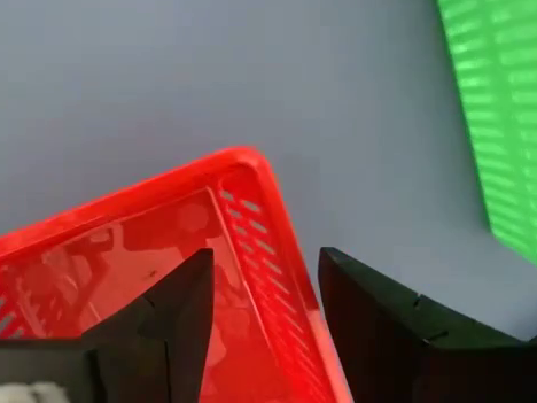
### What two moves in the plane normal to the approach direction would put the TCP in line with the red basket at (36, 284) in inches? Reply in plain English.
Just 3 inches left and 1 inch down.

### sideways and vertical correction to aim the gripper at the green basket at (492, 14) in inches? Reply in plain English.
4 inches right and 3 inches up in the tool frame.

